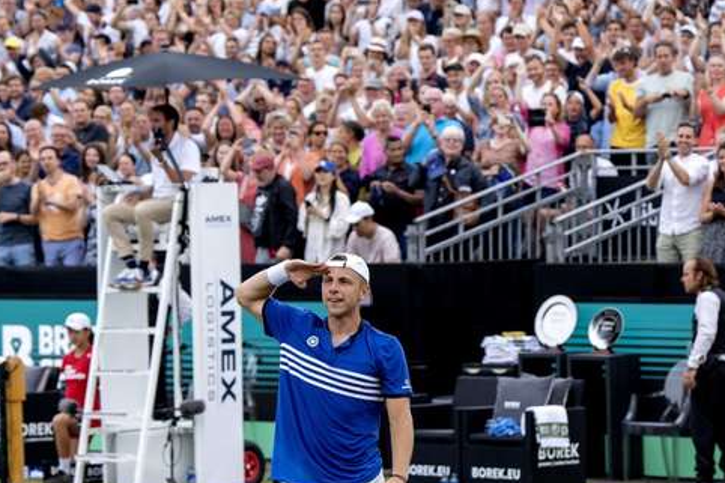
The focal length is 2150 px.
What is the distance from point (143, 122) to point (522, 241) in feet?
16.8

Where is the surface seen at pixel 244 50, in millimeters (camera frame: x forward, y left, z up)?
(29484, 1616, 2613)

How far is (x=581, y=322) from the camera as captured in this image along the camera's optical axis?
2284cm

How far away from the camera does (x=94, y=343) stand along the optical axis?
22.5 m

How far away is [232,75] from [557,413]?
4984 millimetres

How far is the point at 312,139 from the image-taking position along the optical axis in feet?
81.5

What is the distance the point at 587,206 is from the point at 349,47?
6.31 meters

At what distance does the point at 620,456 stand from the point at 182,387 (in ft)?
15.7

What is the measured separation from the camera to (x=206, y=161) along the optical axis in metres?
26.4

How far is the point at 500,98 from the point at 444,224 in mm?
1938

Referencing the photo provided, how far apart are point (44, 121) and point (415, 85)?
18.4ft

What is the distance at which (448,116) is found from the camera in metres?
24.8

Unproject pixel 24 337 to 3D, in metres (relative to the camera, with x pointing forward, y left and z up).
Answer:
(26.51, 4.17, -1.19)

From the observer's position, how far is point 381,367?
34.3 feet

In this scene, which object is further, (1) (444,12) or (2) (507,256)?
(1) (444,12)

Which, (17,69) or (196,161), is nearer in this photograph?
(196,161)

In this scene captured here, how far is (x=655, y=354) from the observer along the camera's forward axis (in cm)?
2238

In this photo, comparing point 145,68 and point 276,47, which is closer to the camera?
point 145,68

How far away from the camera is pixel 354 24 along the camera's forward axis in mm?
29327

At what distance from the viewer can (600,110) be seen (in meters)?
25.0

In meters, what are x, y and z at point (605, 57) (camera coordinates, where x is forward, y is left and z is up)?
(25.31, -2.85, 2.15)
